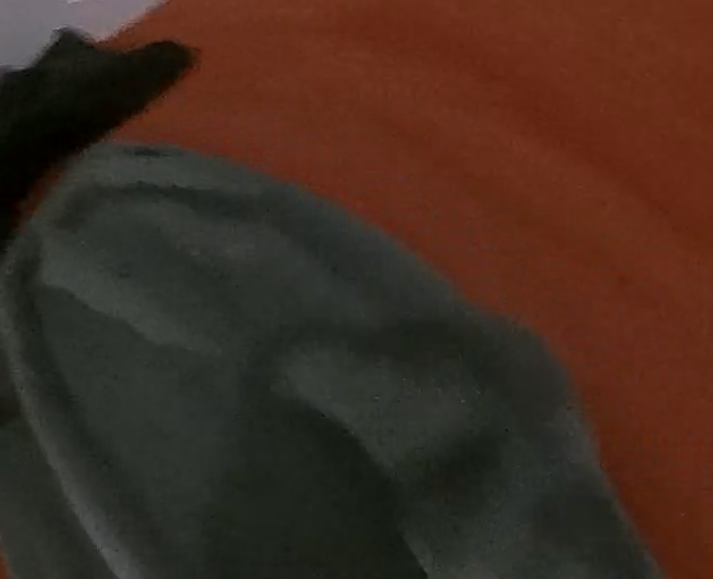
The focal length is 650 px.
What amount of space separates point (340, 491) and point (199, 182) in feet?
0.69

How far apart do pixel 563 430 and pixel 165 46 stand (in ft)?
1.52

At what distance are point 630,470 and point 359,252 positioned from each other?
0.15 m

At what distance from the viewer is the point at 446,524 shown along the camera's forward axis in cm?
21.4

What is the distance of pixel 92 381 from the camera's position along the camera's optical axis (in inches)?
12.63

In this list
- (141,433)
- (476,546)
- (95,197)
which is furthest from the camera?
(95,197)

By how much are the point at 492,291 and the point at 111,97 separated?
0.38 meters

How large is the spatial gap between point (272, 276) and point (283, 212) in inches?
1.44

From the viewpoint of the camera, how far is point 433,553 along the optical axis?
0.21m

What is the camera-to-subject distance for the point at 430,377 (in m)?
0.25

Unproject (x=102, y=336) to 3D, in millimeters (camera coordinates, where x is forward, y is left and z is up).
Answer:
(337, 139, -20)

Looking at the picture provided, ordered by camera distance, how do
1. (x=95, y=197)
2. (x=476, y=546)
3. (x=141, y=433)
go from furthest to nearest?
(x=95, y=197) > (x=141, y=433) > (x=476, y=546)

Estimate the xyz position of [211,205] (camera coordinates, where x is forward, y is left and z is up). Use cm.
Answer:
(35.4, 8.1, 4.8)

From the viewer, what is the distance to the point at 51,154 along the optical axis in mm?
506

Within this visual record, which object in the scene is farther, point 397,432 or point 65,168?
point 65,168

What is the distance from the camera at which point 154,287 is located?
33.8 cm

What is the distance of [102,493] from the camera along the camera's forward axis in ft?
0.90

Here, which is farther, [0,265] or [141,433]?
[0,265]

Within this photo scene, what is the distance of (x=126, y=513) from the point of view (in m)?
0.26

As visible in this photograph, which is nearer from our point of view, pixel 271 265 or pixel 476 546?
pixel 476 546

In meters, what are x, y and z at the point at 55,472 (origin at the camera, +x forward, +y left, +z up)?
(0.298, 0.157, -0.083)

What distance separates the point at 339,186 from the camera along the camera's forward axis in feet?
1.14

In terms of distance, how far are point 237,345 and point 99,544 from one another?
4.35 inches
